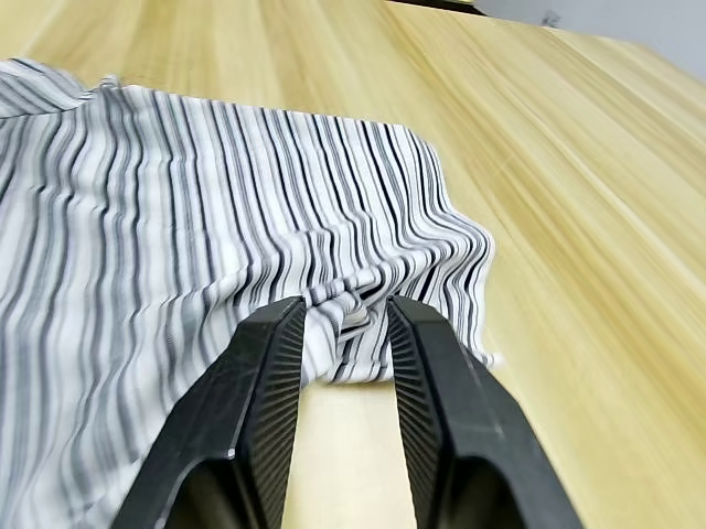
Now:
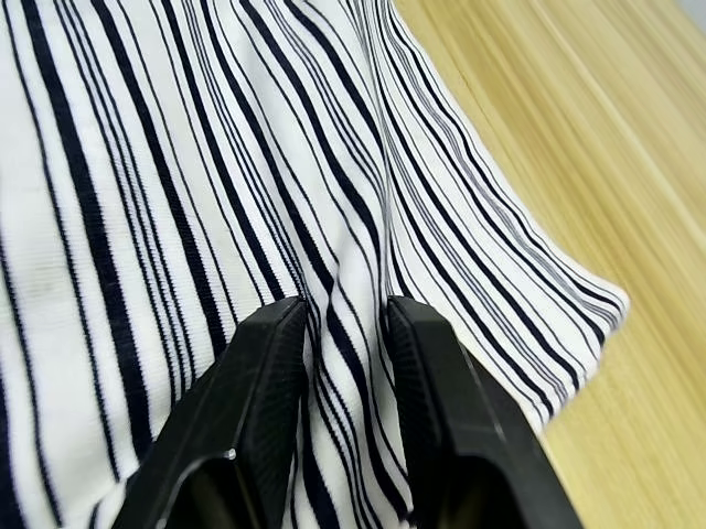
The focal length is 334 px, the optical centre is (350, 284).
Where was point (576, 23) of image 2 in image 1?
[598, 142]
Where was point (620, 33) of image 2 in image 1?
[645, 139]
